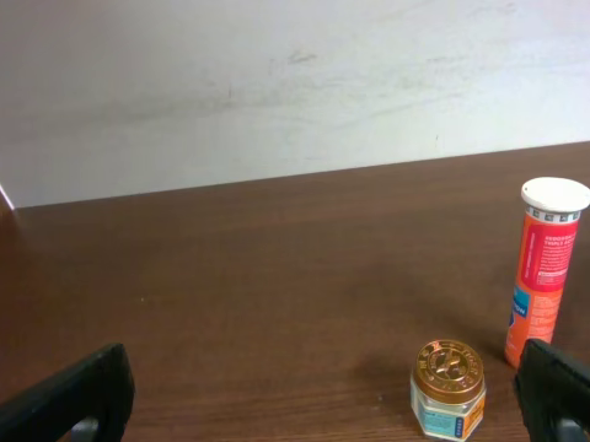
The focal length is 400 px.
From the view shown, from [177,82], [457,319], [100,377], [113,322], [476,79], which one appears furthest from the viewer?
[177,82]

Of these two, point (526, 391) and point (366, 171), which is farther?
point (366, 171)

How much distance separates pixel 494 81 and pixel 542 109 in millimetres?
89

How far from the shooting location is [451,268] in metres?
0.374

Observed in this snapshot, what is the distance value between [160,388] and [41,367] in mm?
124

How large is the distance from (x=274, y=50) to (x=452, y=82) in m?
0.258

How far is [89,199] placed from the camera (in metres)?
0.706

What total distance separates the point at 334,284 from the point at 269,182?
29.0 centimetres

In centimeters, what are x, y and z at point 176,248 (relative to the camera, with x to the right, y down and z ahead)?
(-14.4, 3.4, 50.3)

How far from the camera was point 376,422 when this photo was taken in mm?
255

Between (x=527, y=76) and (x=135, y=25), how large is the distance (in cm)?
55.4

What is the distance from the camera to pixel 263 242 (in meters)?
0.478

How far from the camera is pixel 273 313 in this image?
14.40 inches

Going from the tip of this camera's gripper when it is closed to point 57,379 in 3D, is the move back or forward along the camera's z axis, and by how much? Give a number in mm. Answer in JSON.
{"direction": "back", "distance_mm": 17}

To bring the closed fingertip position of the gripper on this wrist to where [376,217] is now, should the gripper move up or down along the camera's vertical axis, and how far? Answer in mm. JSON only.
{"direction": "up", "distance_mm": 38}

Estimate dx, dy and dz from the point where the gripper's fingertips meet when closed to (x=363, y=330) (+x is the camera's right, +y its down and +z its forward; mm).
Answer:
(50, 57, 232)

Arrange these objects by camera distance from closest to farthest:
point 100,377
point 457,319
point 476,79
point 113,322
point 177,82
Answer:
point 100,377 < point 457,319 < point 113,322 < point 476,79 < point 177,82

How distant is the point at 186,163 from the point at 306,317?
15.64 inches

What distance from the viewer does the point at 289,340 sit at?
33.3 centimetres

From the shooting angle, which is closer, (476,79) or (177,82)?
(476,79)

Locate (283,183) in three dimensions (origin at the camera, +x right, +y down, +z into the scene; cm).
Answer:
(-1.7, -5.8, 62.4)

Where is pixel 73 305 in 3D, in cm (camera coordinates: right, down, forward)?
(-23.2, 8.8, 43.7)

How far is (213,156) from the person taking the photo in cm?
64.8

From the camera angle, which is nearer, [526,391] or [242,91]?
[526,391]

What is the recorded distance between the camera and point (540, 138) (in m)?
0.580

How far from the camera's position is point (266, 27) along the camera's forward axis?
1.799 ft

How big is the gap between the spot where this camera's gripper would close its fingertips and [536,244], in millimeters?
178
